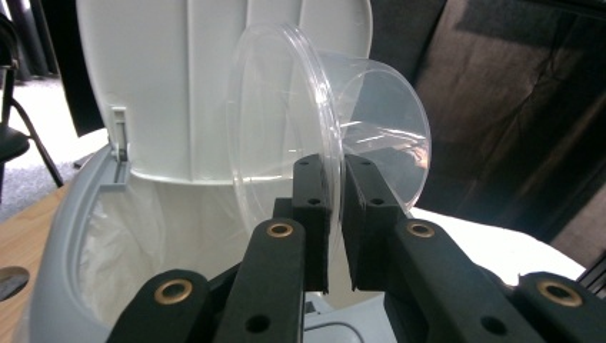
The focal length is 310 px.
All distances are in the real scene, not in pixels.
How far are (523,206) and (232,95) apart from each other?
141.4cm

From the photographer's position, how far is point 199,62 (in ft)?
0.600

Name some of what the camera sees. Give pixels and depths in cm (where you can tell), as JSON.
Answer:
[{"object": "white bag", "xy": [165, 236], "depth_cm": 24.9}, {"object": "grey bin", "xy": [65, 236], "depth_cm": 13.1}, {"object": "clear plastic tub", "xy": [372, 122]}]

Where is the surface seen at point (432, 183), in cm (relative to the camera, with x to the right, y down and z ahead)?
(52.7, 4.7, 126.5)

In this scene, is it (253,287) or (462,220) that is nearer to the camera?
(253,287)

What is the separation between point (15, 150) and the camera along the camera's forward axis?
0.826 meters

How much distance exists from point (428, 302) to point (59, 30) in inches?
57.01

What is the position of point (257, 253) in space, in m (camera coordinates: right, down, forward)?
(-0.009, 0.017, 0.065)

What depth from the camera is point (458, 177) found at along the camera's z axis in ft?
4.026

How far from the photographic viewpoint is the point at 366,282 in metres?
0.084

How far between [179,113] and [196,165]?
0.123 ft

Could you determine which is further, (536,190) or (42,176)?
(42,176)

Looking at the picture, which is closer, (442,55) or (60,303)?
(60,303)

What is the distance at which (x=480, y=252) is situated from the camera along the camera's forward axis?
1.199 meters

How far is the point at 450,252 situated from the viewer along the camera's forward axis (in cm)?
6.5

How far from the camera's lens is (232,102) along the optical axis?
0.200m

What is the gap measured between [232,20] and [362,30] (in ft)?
0.277

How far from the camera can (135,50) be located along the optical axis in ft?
0.548
